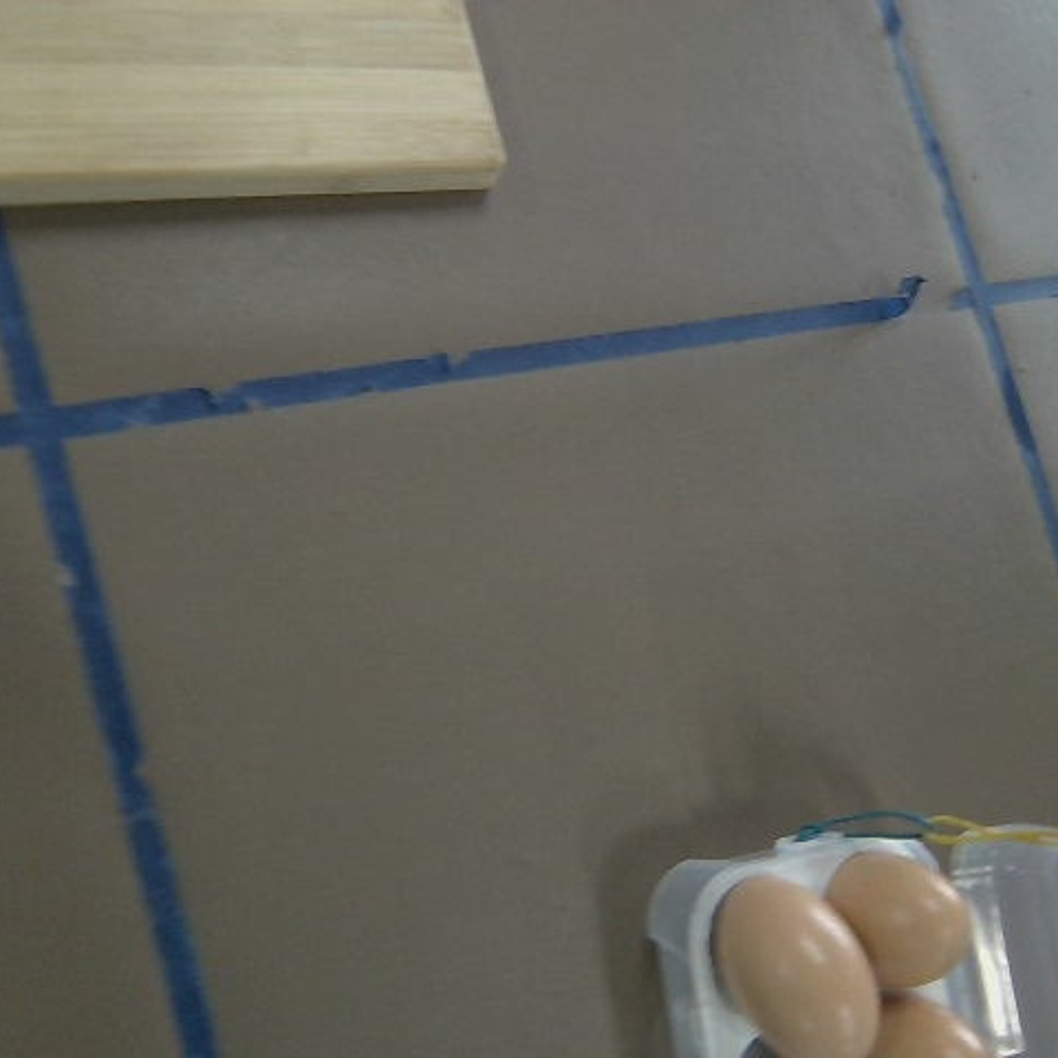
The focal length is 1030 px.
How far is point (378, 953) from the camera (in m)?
0.322
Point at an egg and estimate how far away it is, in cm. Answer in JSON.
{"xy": [765, 975], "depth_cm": 31.0}
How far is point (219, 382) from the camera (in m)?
0.335
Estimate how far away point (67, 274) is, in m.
0.323
